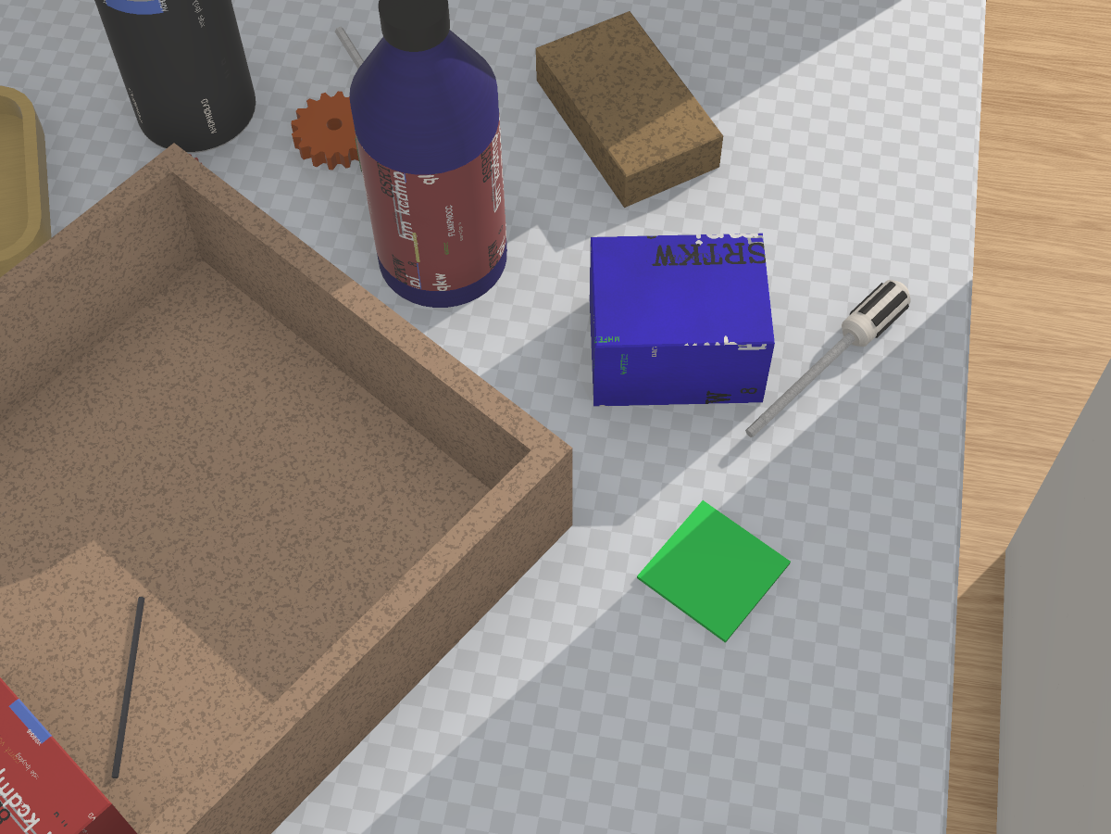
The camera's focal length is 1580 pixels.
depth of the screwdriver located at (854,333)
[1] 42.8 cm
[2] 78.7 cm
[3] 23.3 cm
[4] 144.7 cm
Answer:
2
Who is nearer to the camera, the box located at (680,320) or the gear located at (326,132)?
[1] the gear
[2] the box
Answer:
2
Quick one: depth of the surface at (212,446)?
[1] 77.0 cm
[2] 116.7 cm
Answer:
1
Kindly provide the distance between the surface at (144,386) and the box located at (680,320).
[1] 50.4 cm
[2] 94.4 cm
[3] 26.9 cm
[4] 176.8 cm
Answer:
3
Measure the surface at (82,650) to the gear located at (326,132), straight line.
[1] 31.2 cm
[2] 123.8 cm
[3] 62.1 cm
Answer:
1
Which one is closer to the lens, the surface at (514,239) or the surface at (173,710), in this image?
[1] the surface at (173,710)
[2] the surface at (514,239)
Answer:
1
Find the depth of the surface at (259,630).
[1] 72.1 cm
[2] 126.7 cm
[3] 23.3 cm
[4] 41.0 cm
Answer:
1
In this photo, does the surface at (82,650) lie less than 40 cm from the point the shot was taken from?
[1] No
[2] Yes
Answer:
1
